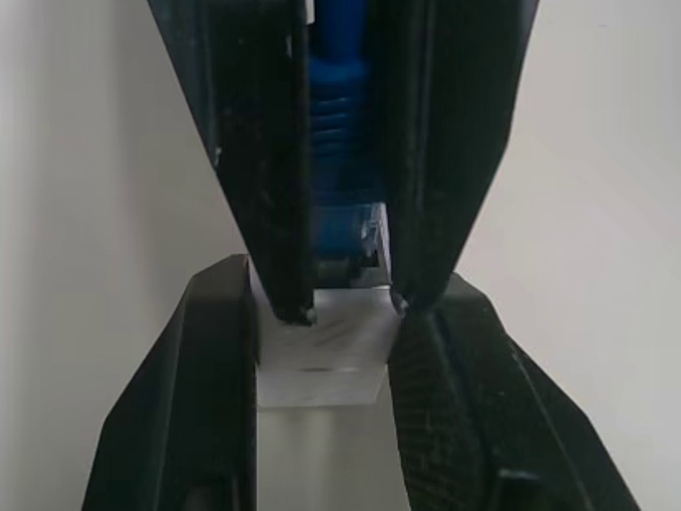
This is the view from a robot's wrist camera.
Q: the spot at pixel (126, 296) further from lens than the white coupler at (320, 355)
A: Yes
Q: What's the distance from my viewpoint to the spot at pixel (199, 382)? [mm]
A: ~67 millimeters
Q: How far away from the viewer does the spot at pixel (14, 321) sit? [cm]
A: ~10.9 centimeters
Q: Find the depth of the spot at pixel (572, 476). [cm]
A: ~6.2 centimeters
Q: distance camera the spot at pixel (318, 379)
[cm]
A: ~9.5 centimeters
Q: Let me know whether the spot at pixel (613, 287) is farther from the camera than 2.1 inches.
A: Yes
